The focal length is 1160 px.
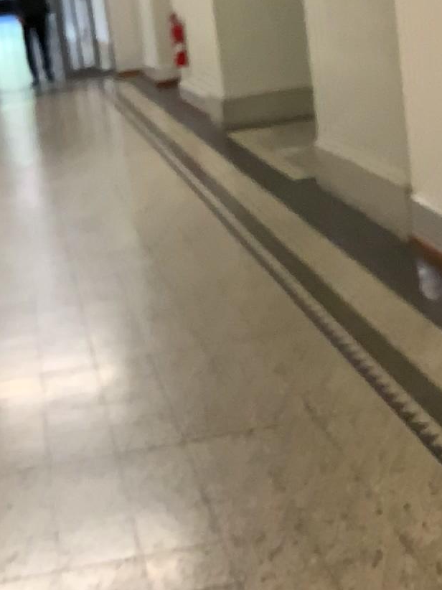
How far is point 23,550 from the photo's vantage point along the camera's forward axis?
2.96m

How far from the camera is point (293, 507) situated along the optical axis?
3038 mm

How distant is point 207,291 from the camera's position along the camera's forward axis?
4.90 m

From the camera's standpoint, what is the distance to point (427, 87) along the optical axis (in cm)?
472

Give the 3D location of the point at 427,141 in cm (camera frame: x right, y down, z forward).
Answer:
(86, -64, 485)

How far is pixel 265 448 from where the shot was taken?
11.2 feet

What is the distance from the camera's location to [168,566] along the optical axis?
2.81 metres

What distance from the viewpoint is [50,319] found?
4.78 m

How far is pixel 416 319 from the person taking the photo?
4.29m

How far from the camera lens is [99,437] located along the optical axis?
11.8 feet
